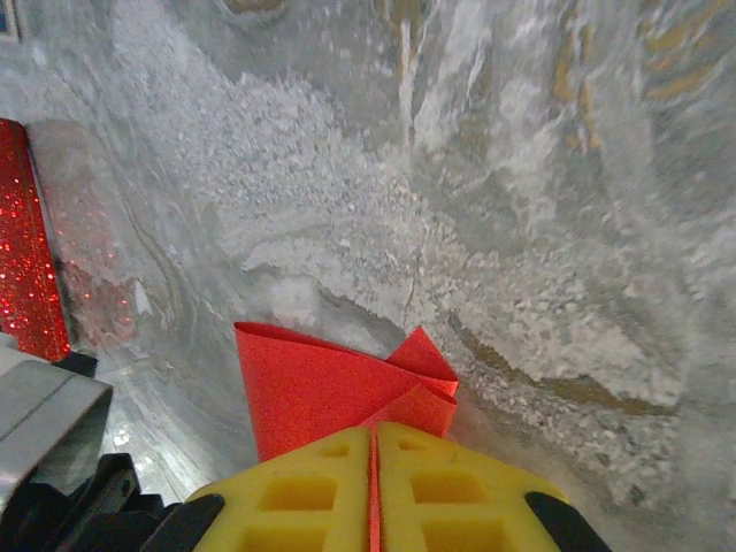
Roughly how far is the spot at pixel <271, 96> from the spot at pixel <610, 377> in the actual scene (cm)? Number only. 10
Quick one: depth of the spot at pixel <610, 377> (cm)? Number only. 7
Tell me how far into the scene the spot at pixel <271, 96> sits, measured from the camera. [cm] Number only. 12
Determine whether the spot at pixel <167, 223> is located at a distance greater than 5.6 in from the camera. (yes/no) Yes
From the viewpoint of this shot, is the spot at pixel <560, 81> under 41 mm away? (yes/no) No
